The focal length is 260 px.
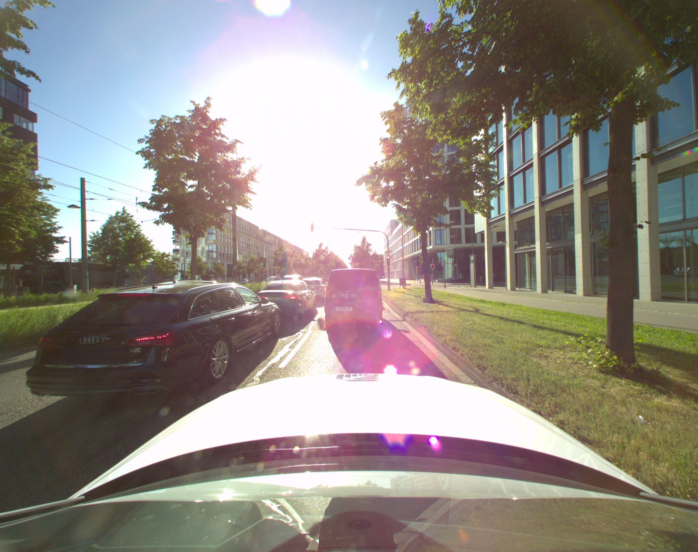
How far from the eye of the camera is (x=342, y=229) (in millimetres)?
23661

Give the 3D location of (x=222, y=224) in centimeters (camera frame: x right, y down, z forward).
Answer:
(-787, -292, 1561)

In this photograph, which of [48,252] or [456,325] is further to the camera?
[48,252]

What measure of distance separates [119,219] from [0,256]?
12.3m

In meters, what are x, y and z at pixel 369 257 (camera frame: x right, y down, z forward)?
(3.96, -4.19, 66.32)

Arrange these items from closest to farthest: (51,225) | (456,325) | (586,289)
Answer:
1. (456,325)
2. (586,289)
3. (51,225)

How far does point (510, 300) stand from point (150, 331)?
17507 mm

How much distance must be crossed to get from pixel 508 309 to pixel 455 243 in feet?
131

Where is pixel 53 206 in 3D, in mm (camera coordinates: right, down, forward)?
(-17804, -3951, 15482)

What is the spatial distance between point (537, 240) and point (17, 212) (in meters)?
33.7

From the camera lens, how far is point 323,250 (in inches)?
2683

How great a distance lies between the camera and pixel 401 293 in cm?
1935

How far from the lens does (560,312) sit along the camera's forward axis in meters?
10.1

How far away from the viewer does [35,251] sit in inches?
925

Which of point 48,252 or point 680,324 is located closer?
point 680,324

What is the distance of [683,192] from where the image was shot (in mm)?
13088

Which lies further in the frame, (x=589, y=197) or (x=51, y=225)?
(x=51, y=225)

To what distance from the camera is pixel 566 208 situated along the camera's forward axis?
21437 millimetres

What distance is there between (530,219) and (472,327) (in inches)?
942

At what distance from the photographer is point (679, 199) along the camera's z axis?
522 inches

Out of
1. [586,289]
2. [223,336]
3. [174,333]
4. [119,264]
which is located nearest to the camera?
[174,333]

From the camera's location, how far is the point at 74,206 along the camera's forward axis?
1905 centimetres

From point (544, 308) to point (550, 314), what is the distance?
2.12 meters
